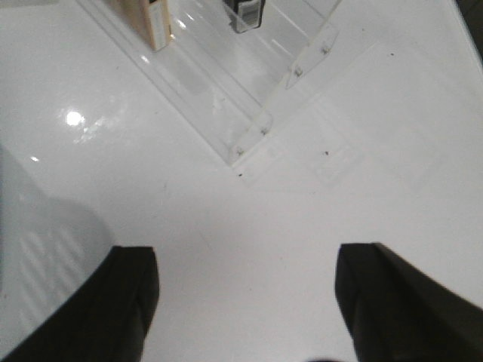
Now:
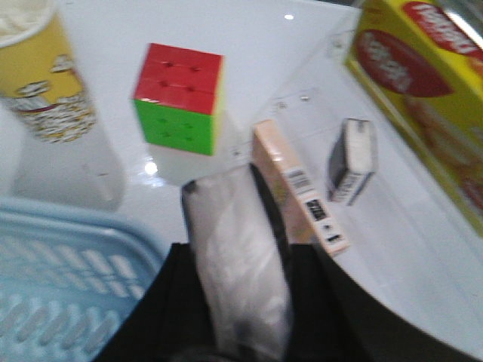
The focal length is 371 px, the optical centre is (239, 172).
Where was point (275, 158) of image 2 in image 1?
out of view
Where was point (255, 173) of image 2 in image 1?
moved
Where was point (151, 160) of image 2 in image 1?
out of view
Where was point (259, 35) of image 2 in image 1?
out of view
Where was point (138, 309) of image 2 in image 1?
on the gripper
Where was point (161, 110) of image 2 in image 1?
out of view
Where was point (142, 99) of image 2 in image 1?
out of view
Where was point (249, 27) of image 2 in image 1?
out of view
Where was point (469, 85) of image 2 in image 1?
out of view
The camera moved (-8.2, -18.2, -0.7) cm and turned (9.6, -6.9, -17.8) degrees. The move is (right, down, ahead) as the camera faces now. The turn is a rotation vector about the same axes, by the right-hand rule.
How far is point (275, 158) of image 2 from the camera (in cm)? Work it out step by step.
Match in image 1: out of view, so can't triangulate
Estimated depth ≈ 38.2 cm
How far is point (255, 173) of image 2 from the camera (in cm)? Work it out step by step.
Match in image 1: it moved, so can't triangulate
Estimated depth ≈ 10.9 cm
